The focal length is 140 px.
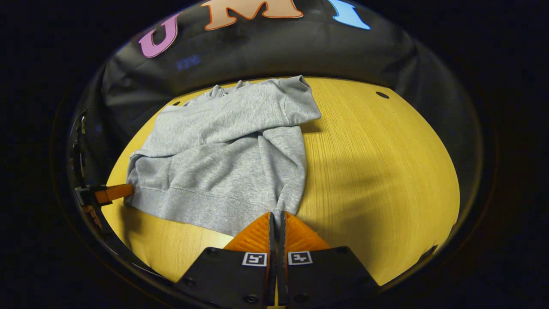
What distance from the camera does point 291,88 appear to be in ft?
0.65

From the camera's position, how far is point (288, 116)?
0.651 feet

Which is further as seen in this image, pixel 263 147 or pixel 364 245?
pixel 263 147

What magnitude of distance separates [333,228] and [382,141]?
0.650ft

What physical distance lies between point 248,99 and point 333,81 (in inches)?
15.10

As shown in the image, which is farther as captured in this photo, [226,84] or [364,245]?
[226,84]

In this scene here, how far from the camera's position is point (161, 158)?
0.21 meters

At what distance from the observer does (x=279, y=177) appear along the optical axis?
17.0 centimetres

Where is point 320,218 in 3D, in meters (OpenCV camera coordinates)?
(0.052, 0.079, 0.137)

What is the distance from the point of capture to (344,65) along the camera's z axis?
0.37 m

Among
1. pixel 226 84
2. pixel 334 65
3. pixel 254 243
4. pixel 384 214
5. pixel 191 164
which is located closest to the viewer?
pixel 254 243

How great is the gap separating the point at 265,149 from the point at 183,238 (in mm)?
190

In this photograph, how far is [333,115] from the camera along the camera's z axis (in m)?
0.26

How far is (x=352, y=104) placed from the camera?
289mm

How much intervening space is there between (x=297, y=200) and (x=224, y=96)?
0.904 ft

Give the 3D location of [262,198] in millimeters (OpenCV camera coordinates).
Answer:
(-15, 53, 155)

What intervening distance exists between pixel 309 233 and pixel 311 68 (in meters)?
0.57

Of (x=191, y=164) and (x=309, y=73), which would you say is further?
(x=309, y=73)

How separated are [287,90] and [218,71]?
0.44 metres

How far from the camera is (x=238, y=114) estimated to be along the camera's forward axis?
21.6cm

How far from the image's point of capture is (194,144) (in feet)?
0.68

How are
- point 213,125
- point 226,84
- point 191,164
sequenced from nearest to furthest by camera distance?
point 191,164, point 213,125, point 226,84

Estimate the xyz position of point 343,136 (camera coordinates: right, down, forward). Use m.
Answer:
(0.119, -0.043, 0.217)
